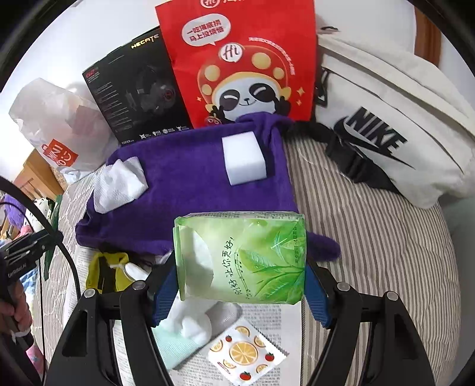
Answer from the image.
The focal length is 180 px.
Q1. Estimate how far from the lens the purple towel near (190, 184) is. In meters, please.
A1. 0.264 m

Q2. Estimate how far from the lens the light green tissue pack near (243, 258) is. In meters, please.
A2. 0.092 m

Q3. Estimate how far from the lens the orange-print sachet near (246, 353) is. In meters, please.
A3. 0.134 m

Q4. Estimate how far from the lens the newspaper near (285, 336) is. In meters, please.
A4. 0.140 m

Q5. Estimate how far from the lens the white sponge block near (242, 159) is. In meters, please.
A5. 0.230 m

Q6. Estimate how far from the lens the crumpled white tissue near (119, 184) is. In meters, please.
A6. 0.261 m

